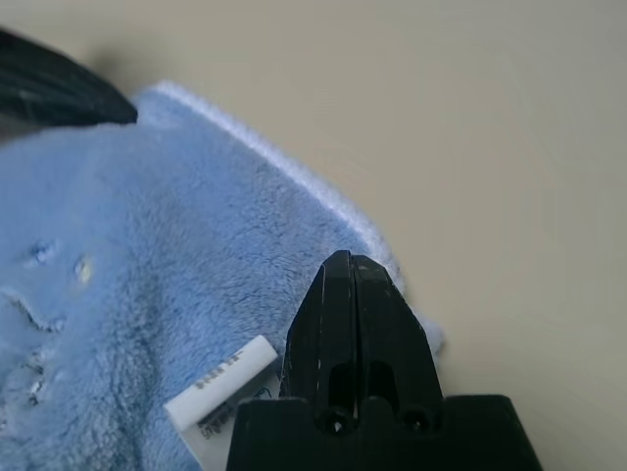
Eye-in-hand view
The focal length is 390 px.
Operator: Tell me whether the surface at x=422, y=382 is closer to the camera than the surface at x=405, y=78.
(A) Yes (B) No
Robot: A
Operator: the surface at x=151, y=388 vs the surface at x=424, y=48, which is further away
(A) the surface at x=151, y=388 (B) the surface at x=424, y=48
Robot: B
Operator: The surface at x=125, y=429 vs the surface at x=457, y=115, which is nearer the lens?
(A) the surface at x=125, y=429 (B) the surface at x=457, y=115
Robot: A
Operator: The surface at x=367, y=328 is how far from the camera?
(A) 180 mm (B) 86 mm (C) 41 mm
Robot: B
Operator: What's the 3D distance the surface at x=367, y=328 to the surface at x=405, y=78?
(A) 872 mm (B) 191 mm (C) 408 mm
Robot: B
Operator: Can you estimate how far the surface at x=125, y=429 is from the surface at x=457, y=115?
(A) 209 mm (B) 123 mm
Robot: A
